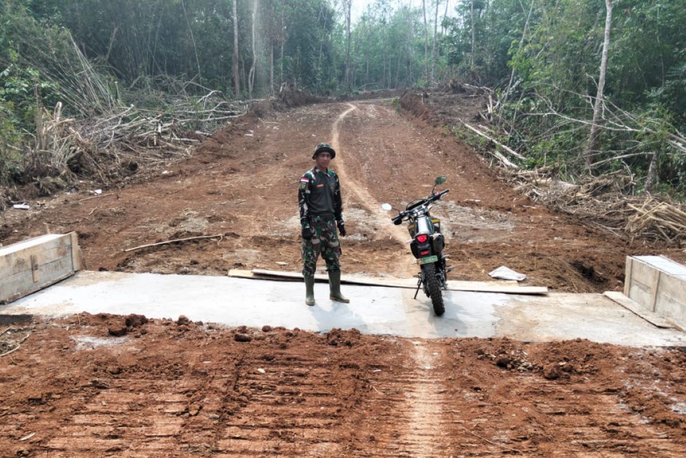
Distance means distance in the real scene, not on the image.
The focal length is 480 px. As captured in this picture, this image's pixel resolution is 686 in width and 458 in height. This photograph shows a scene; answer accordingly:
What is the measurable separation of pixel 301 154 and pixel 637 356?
42.7 feet

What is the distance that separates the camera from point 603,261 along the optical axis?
25.3 ft

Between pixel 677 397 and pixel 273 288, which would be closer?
pixel 677 397

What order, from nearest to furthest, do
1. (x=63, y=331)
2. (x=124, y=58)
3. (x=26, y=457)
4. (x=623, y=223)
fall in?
(x=26, y=457), (x=63, y=331), (x=623, y=223), (x=124, y=58)

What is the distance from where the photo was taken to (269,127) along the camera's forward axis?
21.0m

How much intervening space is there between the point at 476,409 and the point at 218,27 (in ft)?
92.8

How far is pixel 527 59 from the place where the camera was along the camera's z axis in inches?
716

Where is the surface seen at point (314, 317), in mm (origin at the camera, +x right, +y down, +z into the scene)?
(-294, 918, 4988)

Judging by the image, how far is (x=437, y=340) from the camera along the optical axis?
4.48 m

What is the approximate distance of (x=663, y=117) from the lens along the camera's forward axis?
11.6 meters

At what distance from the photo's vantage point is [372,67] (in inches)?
2046

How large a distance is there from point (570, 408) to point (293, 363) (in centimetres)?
208

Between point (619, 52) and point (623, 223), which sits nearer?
point (623, 223)

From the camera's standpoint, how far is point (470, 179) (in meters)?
13.3

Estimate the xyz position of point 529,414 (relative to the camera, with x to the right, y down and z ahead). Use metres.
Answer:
(1.28, 1.27, 3.29)

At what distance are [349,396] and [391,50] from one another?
5133cm

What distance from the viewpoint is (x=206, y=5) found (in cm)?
2641

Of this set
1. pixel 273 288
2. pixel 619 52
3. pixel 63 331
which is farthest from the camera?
pixel 619 52

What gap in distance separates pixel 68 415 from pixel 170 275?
124 inches

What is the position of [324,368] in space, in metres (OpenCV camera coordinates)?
(-0.15, 1.12, 3.88)

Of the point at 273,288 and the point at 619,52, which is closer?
the point at 273,288

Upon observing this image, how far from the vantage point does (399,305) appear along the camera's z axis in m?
5.41

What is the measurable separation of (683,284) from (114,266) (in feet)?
23.3
